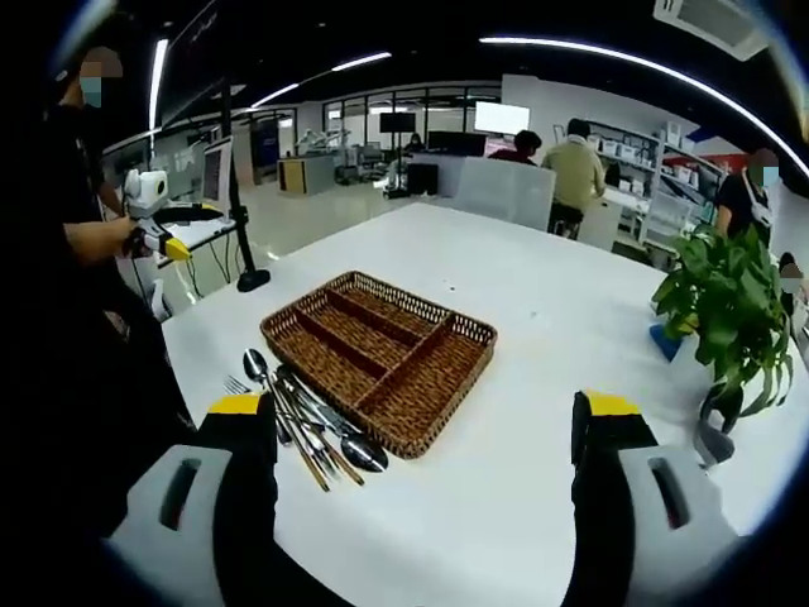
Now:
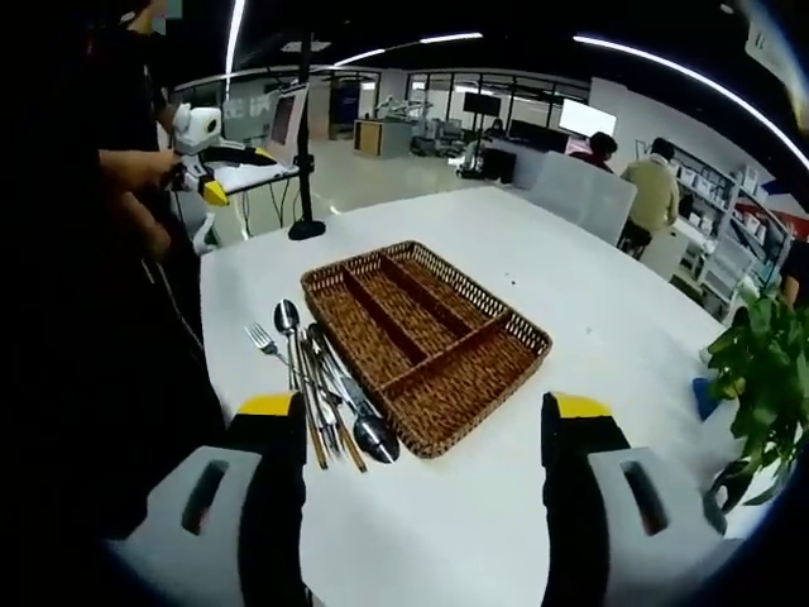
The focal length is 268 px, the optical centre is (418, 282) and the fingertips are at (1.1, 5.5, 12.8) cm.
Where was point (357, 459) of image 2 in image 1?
[353, 475]
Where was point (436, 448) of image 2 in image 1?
[417, 446]
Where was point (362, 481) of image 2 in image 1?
[361, 494]
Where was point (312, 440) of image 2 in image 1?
[308, 468]
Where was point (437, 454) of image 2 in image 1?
[421, 452]
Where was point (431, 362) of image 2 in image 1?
[392, 374]
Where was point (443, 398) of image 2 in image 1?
[412, 404]
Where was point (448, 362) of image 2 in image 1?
[408, 371]
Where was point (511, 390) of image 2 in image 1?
[469, 381]
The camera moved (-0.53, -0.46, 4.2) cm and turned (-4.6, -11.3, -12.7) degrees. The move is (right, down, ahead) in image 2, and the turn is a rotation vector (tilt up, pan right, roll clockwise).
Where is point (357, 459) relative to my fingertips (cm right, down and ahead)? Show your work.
Match in image 1: (353, 475)
Lens distortion: too large to triangulate
Depth ≈ 24.6 cm
Right of the camera ≈ -6.8 cm
Down from the camera ≈ 19.9 cm
Offset = (right, down, depth) - fingertips = (-6.8, 19.9, 24.6) - (1.1, 5.5, 12.8) = (-7.9, 14.4, 11.8) cm
Between the fingers? no
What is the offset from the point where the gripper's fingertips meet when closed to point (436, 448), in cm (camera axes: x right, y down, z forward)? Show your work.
Match in image 1: (417, 446)
Lens distortion: large, but it has little effect on this depth
Corrected for the turn = (417, 446) rotated by (4.6, 11.3, 12.7) degrees = (436, 420)
Shift in y = 420 - 448 = -28 px
Pixels from centre = 420 - 282 = 138 px
Depth = (focal length · move down - pixels from centre · move ahead) / shift = (268 · (-0.46) - 138 · 4.2) / (-28) = (-123.28 - 579.6) / (-28) = -702.88 / (-28) = 25.1 cm
Right of the camera ≈ 2.0 cm
Down from the camera ≈ 18.2 cm
Offset = (right, down, depth) - fingertips = (2.0, 18.2, 25.1) - (1.1, 5.5, 12.8) = (0.9, 12.7, 12.3) cm
Between the fingers? no
